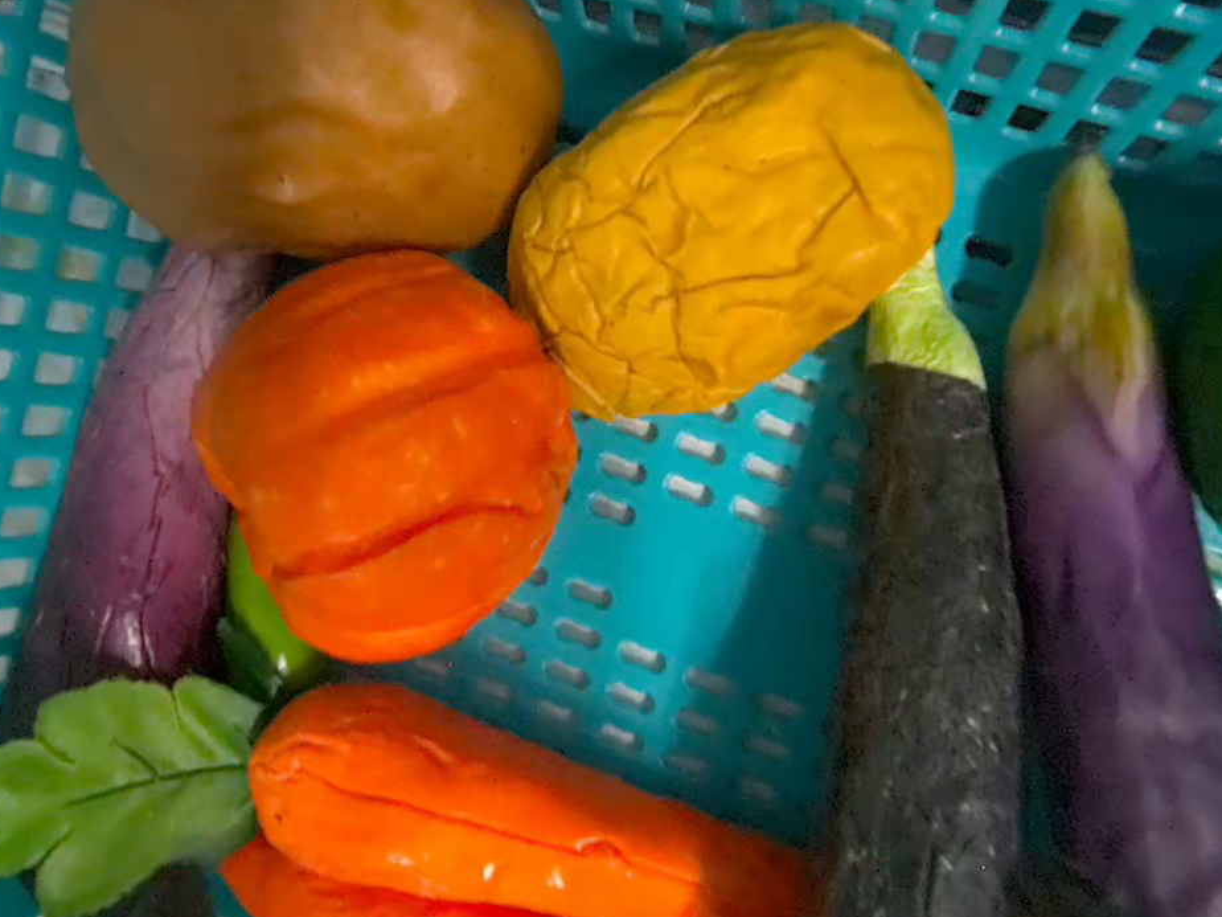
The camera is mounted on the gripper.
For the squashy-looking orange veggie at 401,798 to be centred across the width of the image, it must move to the right.
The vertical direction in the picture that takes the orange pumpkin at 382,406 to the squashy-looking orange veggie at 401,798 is down.
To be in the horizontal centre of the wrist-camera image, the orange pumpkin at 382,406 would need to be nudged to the right.
